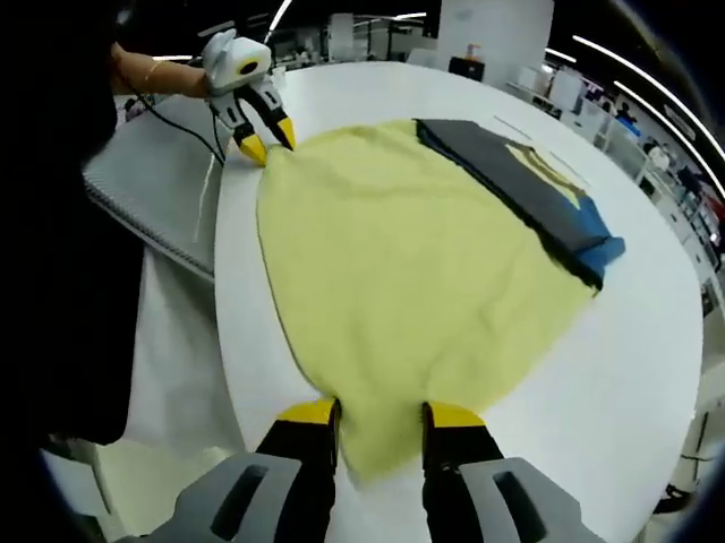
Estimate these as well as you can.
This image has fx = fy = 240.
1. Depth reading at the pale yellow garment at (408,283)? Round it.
Approximately 16 cm
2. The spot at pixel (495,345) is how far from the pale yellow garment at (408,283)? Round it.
Approximately 7 cm
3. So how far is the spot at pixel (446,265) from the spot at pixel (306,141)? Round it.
Approximately 26 cm
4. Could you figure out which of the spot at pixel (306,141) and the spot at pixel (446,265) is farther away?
The spot at pixel (306,141)
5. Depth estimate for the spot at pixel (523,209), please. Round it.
Approximately 20 cm
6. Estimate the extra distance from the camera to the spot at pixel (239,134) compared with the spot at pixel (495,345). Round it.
Approximately 7 cm
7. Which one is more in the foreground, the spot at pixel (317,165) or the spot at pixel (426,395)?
The spot at pixel (426,395)
